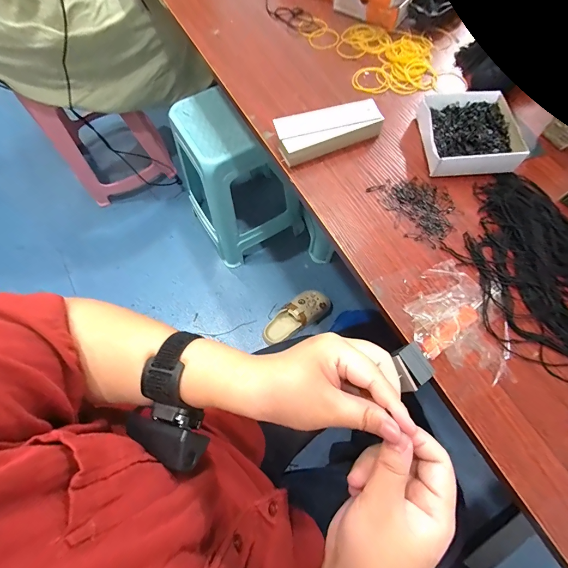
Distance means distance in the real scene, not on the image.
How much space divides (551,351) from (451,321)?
9.2cm

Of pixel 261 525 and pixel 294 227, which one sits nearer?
pixel 261 525

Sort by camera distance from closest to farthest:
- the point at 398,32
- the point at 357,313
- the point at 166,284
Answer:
the point at 398,32, the point at 357,313, the point at 166,284

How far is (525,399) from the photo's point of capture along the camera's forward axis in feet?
0.874

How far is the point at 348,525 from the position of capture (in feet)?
0.654

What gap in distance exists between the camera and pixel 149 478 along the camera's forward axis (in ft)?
0.708

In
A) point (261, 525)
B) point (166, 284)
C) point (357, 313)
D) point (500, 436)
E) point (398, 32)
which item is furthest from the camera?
point (166, 284)

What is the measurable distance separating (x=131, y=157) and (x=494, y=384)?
1.488 meters

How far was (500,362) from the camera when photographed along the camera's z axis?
0.912ft

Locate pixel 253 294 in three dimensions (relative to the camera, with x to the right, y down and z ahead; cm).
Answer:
(-11.2, 3.7, 111.9)

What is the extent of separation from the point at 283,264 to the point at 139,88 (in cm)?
70.8

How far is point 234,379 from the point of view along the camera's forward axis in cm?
23.6

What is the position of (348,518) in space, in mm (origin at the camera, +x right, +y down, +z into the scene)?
(42, 153, 201)

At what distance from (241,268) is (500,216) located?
892mm

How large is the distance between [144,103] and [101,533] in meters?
1.109

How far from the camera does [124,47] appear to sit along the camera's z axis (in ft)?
2.678

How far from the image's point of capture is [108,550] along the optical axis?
0.165 m

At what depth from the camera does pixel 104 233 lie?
123.2 centimetres

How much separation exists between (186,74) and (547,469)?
1186 millimetres

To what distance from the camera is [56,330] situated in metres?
0.238

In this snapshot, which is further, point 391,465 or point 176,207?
point 176,207

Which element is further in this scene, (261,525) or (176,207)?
(176,207)

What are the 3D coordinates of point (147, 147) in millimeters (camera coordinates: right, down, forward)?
(-507, -507, 1142)
